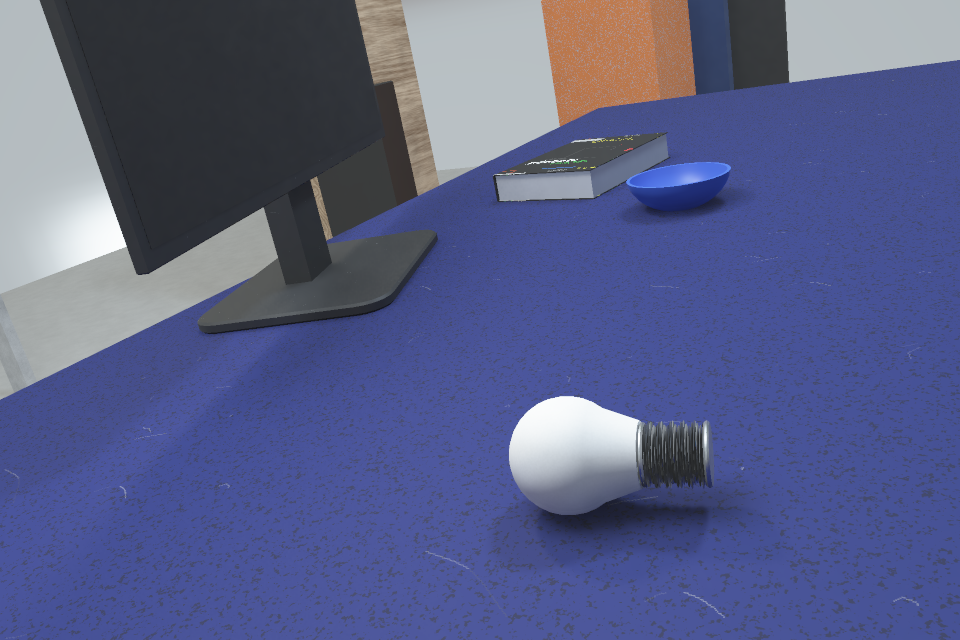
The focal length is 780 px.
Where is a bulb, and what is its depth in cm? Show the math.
Position in the image: (602, 455)
Edge pixels: (509, 455), (713, 455)
Apparent size = 713 - 509 = 204 px
Real size ≈ 7.5 cm
Distance from the camera = focal length * real size / apparent size = 780 * 7.5 / 204 = 28.7 cm
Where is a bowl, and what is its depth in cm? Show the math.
Position in the image: (679, 193)
Edge pixels: (634, 195), (727, 179)
Apparent size = sqrt((727 - 634)^2 + (195 - 179)^2) = 94 px
Real size ≈ 8.1 cm
Distance from the camera = focal length * real size / apparent size = 780 * 8.1 / 94 = 67.2 cm
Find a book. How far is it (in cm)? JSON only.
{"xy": [581, 168], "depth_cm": 83.4}
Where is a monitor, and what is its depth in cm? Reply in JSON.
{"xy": [234, 141], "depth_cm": 56.3}
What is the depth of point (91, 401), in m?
0.539
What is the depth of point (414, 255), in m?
0.708
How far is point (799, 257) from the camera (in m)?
0.543
